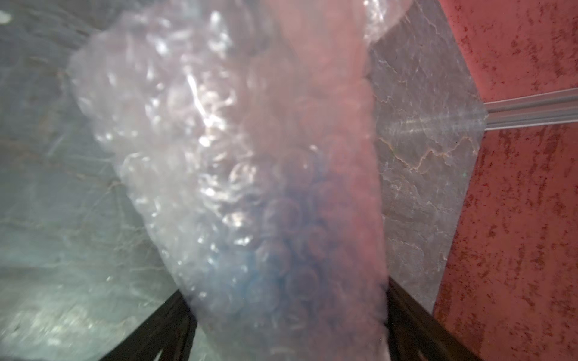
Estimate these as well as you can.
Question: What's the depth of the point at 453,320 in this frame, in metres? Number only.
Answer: 0.301

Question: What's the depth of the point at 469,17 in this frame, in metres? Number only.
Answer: 0.270

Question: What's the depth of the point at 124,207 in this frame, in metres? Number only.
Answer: 0.103

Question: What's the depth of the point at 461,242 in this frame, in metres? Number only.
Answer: 0.336

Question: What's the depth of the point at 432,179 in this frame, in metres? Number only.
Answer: 0.262

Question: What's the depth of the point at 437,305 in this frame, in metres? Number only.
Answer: 0.323

